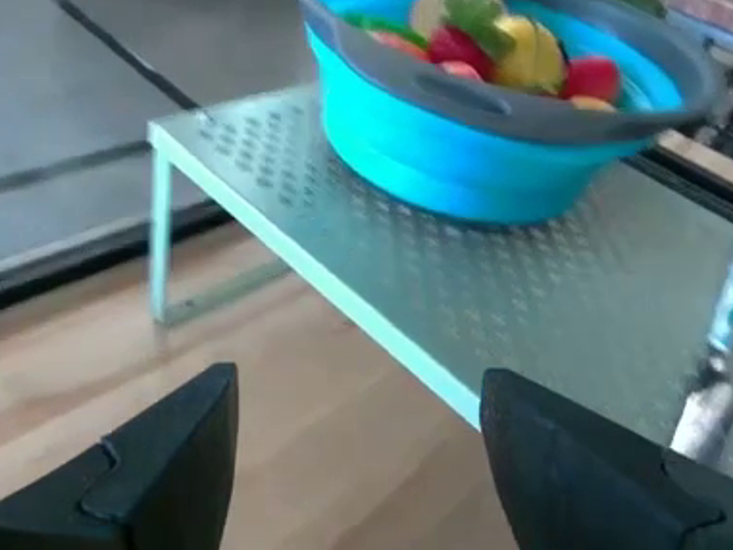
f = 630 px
The depth of point (505,168) is 260mm.
Seen from the camera, point (543,2) lies at a depth of 371mm.
Between point (147,135) and point (597,270), the one more in the foreground is point (597,270).
